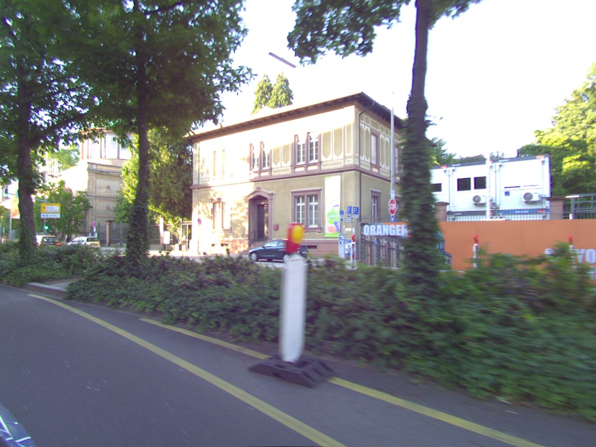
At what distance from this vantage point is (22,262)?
11.0 m

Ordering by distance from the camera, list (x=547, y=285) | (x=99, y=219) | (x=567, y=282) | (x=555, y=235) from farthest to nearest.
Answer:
(x=99, y=219) > (x=555, y=235) > (x=547, y=285) > (x=567, y=282)

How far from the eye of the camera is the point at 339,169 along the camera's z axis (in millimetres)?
24900

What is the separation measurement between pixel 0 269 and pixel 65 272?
2.28m

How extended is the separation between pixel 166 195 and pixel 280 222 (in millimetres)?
12190

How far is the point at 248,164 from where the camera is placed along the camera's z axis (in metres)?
29.9

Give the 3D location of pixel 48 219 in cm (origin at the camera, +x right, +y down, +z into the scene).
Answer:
(-2824, -45, 4120)

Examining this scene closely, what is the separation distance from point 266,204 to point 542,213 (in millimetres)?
18104

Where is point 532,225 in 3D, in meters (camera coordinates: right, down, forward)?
(7.67, 0.07, 12.41)

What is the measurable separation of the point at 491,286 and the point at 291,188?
2312 centimetres

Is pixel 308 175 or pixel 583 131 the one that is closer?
pixel 308 175

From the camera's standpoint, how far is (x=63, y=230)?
44.7 meters

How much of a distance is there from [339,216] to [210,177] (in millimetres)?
13365

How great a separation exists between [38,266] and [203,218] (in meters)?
21.6

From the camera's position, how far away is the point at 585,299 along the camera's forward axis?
4.33 meters

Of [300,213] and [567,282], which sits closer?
[567,282]

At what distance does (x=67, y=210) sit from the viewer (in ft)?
149

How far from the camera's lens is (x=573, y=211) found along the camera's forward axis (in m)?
23.9

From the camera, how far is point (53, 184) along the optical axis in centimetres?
4529

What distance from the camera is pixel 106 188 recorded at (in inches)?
1928

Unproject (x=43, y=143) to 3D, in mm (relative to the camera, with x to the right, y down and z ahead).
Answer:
(-7878, -2391, 11284)

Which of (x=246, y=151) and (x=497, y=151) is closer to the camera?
(x=246, y=151)

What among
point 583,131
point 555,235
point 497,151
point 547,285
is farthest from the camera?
point 497,151
